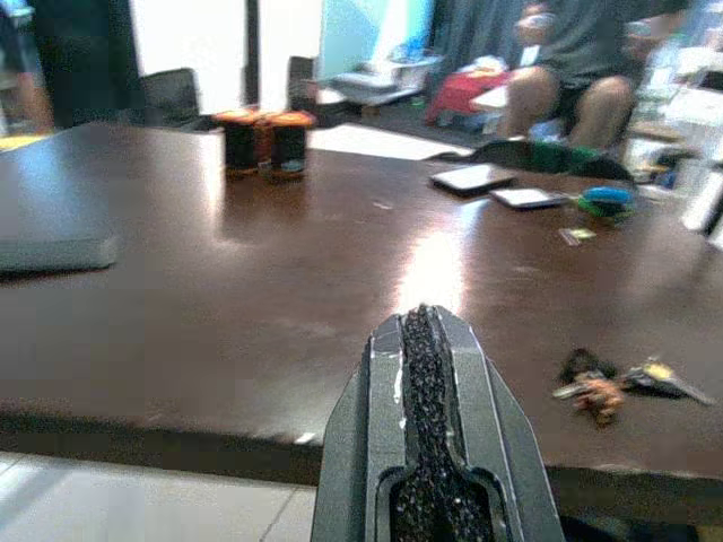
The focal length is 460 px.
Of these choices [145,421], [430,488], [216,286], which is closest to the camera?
[430,488]

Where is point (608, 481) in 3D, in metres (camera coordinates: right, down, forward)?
(0.150, 0.127, 0.287)

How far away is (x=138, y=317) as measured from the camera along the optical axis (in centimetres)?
37.3

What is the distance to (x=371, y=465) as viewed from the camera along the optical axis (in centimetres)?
6.8

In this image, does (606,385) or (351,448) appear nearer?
(351,448)

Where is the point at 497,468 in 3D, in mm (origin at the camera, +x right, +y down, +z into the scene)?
(19, 27, 66)

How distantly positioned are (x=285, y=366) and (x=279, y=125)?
45.5 cm

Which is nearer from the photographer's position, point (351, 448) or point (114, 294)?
point (351, 448)

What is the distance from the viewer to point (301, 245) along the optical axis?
0.518 meters

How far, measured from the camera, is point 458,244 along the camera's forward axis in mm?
566

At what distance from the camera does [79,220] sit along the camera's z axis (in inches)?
20.29

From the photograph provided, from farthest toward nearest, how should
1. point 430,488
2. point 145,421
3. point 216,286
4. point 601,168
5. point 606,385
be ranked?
1. point 601,168
2. point 216,286
3. point 606,385
4. point 145,421
5. point 430,488

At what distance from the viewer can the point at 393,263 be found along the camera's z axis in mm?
501

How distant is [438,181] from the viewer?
75.7cm

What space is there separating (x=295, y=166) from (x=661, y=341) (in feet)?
1.754

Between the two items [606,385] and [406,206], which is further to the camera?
[406,206]

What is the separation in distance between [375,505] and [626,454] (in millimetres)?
301

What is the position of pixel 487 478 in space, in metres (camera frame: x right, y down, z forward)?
(0.017, 0.029, 0.066)

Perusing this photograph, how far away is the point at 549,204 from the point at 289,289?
0.484 m

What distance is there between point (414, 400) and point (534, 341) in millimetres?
348

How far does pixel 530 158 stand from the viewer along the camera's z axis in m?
1.036

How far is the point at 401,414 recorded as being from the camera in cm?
7.5

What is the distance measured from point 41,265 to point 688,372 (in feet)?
1.858
